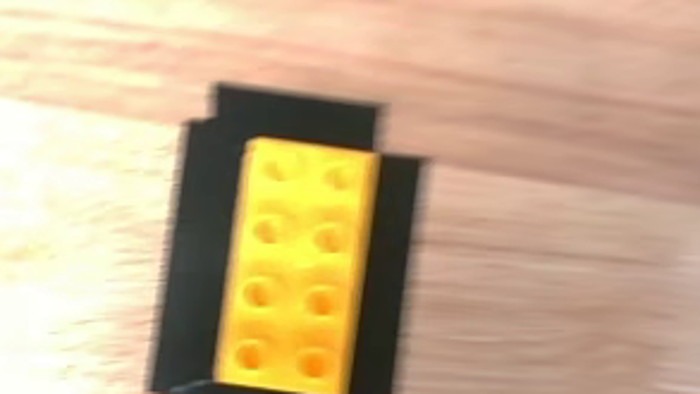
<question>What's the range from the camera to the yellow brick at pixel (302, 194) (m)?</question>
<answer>It's about 0.252 m away.</answer>
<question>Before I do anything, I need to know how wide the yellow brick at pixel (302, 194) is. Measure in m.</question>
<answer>About 0.035 m across.</answer>
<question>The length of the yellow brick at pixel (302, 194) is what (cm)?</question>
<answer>around 6.6 cm</answer>
